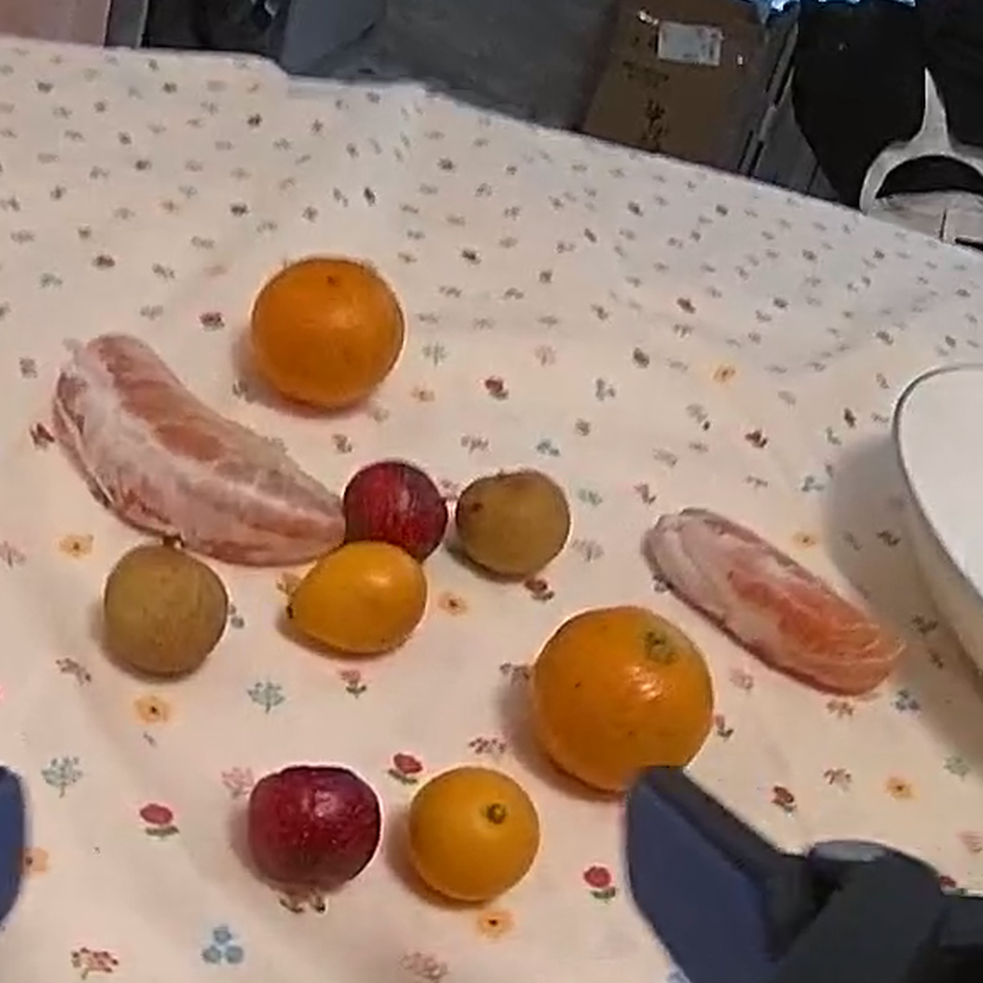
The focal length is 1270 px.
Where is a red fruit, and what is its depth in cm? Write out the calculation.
Location: (311, 812)
Opposite edges: (248, 828), (380, 828)
Apparent size = 380 - 248 = 132 px
Physical size ≈ 2.4 cm
Depth = focal length * physical size / apparent size = 1270 * 2.4 / 132 = 23.1 cm
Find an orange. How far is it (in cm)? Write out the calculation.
Location: (621, 683)
Opposite edges: (537, 730), (702, 658)
Apparent size = sqrt((702 - 537)^2 + (730 - 658)^2) = 180 px
Physical size ≈ 3.8 cm
Depth = focal length * physical size / apparent size = 1270 * 3.8 / 180 = 26.8 cm
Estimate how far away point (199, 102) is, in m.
0.517
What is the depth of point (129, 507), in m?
0.293
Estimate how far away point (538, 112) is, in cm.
281.1
